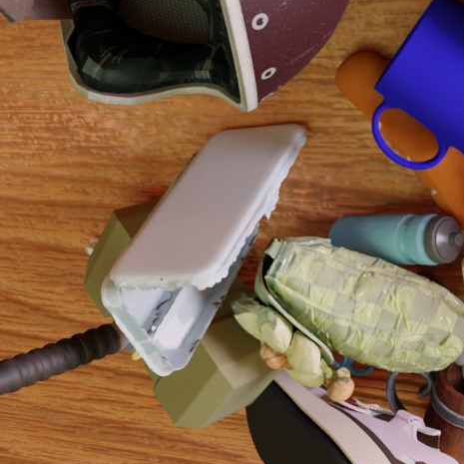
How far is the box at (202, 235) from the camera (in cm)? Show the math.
Edges: (292, 124), (152, 373)
Real span ≈ 22.2 cm
Apparent span = sqrt((292 - 152)^2 + (373 - 124)^2) = 286 px
Focal length ≈ 920 px
Distance from the camera = focal length * real span / apparent span = 920 * 22.2 / 286 = 71.4 cm
